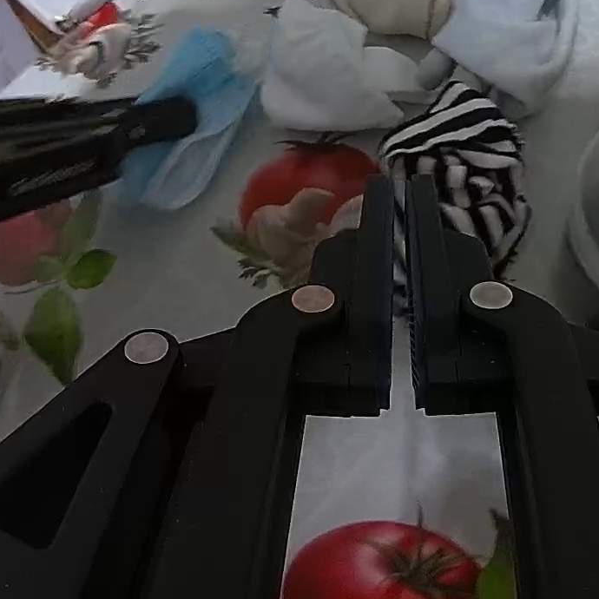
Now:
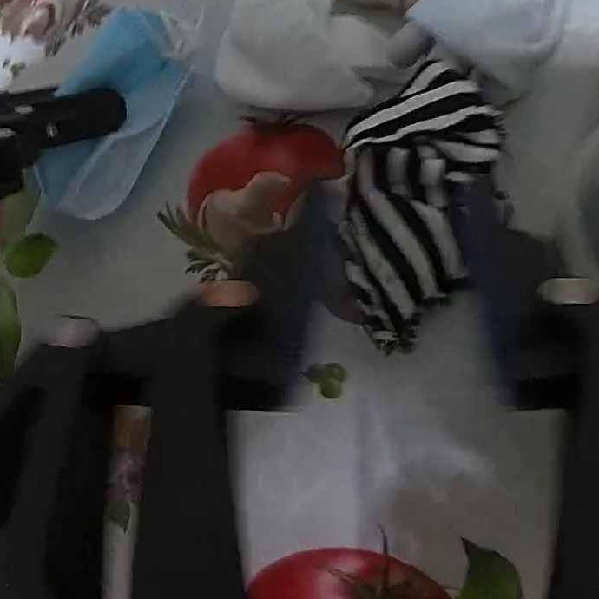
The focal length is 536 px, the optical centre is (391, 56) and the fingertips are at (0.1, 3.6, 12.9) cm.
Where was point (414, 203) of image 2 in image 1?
[441, 205]
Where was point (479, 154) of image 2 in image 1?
[498, 161]
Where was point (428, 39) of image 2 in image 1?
[451, 63]
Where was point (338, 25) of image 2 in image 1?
[370, 55]
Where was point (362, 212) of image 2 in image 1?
[397, 215]
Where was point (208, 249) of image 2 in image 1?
[259, 257]
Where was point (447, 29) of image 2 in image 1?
[467, 53]
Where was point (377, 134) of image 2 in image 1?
[408, 145]
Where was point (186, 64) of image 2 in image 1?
[252, 77]
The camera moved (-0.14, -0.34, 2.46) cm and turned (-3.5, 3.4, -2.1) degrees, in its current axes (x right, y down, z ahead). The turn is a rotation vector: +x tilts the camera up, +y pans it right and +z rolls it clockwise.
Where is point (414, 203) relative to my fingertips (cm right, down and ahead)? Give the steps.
In image 1: (441, 205)
Lens distortion: small
Corrected for the turn = (441, 205) rotated by (3.5, -3.4, 2.1) degrees = (404, 171)
Shift in y = 171 - 203 = -32 px
Pixels from centre = 171 - 56 = 115 px
Depth = (focal length × move down - pixels from centre × move ahead) / shift = (536 × (-0.34) - 115 × 2.46) / (-32) = (-182.24 - 282.9) / (-32) = -465.14 / (-32) = 14.5 cm
Right of the camera = (x - centre x) × depth / focal length = (414 - 391) × 14.5 / 536 = 0.6 cm
Down from the camera = (y - centre y) × depth / focal length = (203 - 56) × 14.5 / 536 = 4.0 cm
Offset = (right, down, depth) - fingertips = (0.6, 4.0, 14.5) - (0.1, 3.6, 12.9) = (0.5, 0.4, 1.6) cm
Between the fingers? maybe
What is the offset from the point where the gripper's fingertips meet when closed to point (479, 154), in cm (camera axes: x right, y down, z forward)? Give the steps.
In image 1: (498, 161)
Lens distortion: small
Corrected for the turn = (498, 161) rotated by (3.5, -3.4, 2.1) degrees = (461, 130)
Shift in y = 130 - 154 = -24 px
Pixels from centre = 130 - 56 = 74 px
Depth = (focal length × move down - pixels from centre × move ahead) / shift = (536 × (-0.34) - 74 × 2.46) / (-24) = (-182.24 - 182.04) / (-24) = -364.28 / (-24) = 15.2 cm
Right of the camera = (x - centre x) × depth / focal length = (479 - 391) × 15.2 / 536 = 2.5 cm
Down from the camera = (y - centre y) × depth / focal length = (154 - 56) × 15.2 / 536 = 2.8 cm
Offset = (right, down, depth) - fingertips = (2.5, 2.8, 15.2) - (0.1, 3.6, 12.9) = (2.4, -0.8, 2.3) cm
Between the fingers? no
